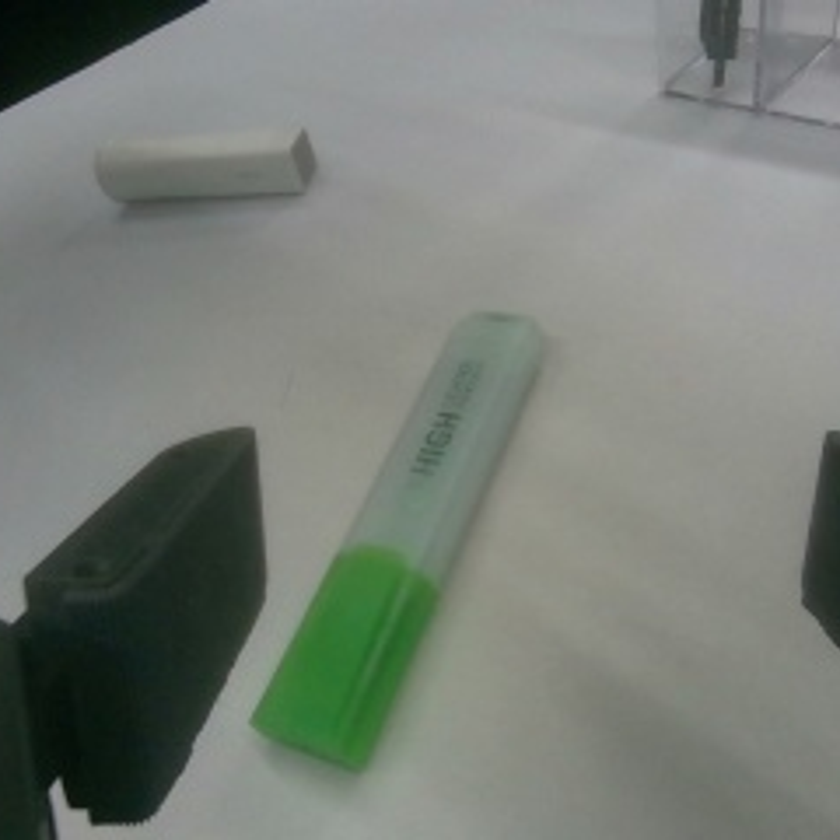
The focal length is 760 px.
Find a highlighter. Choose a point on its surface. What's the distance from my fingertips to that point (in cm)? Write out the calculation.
Where the fingertips would meet: pixel (524, 464), depth: about 11.2 cm
Highlighter: pixel (425, 540), depth: about 16.6 cm
Ahead = object depth - fingertip depth = 16.6 - 11.2 = 5.4 cm
Right of the fingertips: about -1.7 cm
Down from the fingertips: about 2.0 cm
Total distance = sqrt(ahead^2 + right^2 + down^2) = sqrt(5.4^2 + (-1.7)^2 + 2.0^2) = 6.0 cm
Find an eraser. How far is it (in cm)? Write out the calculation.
Position in the image: (201, 166)
Edge pixels: (203, 133), (206, 196)
Span in pixels = sqrt((206 - 203)^2 + (196 - 133)^2) = 63 px
True span: about 2.4 cm
Depth = focal length * true span / span in pixels = 760 * 2.4 / 63 = 29.0 cm
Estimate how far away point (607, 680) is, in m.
0.150
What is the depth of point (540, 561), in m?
0.171
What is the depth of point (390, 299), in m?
0.245
